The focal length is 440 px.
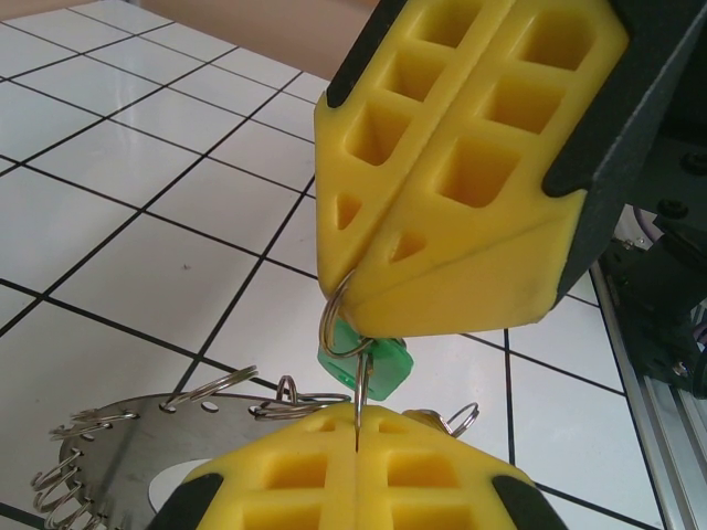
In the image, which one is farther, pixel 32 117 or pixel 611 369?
pixel 32 117

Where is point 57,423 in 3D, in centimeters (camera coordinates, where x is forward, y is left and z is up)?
(21.2, 14.4, -7.6)

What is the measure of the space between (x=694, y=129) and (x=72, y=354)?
0.281m

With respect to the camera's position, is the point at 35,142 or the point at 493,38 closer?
the point at 493,38

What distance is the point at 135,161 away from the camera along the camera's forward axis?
375mm

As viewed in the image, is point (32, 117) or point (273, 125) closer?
point (32, 117)

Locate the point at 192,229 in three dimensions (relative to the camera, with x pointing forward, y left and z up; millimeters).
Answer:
(334, 121, 29)

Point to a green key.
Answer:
(381, 370)

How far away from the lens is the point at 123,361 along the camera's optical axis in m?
0.243

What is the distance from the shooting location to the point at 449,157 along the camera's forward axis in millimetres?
70

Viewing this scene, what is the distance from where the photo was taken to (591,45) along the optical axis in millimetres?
65

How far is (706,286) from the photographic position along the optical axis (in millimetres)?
371

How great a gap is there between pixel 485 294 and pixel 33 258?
11.92 inches

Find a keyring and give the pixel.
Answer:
(133,447)

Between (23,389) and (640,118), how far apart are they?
27.2 centimetres

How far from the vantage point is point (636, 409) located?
1.077 feet

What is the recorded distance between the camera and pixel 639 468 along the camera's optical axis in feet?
0.949

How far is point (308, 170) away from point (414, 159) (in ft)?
1.250

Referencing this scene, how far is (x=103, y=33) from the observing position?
1.760 feet
